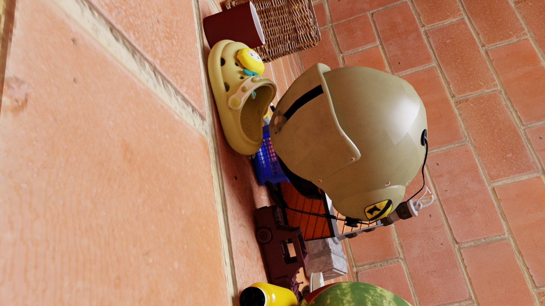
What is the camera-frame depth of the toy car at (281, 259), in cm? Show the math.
Edge pixels: (272, 205), (299, 300)
Physical size parallel to the image plane: about 15.7 cm
Apparent size = sqrt((299 - 272)^2 + (300 - 205)^2) = 99 px
Focal length: about 390 px
Depth = focal length * physical size / apparent size = 390 * 15.7 / 99 = 61.8 cm
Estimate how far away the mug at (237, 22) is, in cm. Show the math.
Edge pixels: (206, 38), (259, 21)
Physical size parallel to the image plane: about 9.7 cm
Apparent size = sqrt((259 - 206)^2 + (38 - 21)^2) = 56 px
Depth = focal length * physical size / apparent size = 390 * 9.7 / 56 = 67.6 cm
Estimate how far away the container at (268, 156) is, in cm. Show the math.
Edge pixels: (263, 126), (283, 181)
Physical size parallel to the image plane: about 11.1 cm
Apparent size = sqrt((283 - 263)^2 + (181 - 126)^2) = 59 px
Depth = focal length * physical size / apparent size = 390 * 11.1 / 59 = 73.4 cm
